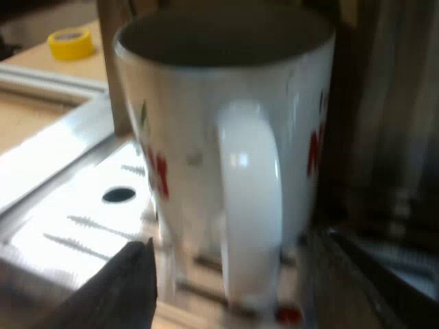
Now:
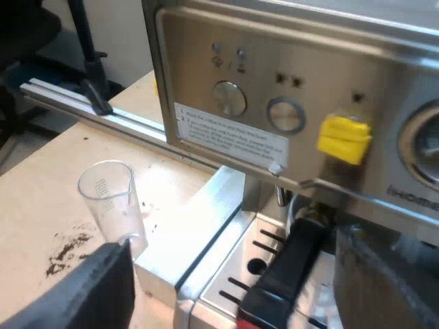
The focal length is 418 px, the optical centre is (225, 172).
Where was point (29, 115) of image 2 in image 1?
out of view
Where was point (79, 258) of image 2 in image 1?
out of view
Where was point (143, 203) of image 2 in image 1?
out of view
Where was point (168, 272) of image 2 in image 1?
out of view
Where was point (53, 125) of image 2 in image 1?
out of view
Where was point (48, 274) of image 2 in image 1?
out of view
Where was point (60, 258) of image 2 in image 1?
out of view
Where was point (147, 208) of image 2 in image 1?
out of view
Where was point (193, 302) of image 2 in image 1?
out of view
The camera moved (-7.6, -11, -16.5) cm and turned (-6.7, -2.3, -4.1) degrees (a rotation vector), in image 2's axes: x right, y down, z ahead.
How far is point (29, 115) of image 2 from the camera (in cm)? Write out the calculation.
Same point in image 1: out of view, so can't triangulate
Depth by eye ≈ 170.1 cm
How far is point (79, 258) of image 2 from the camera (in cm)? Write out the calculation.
Same point in image 1: out of view, so can't triangulate
Depth by eye ≈ 48.4 cm
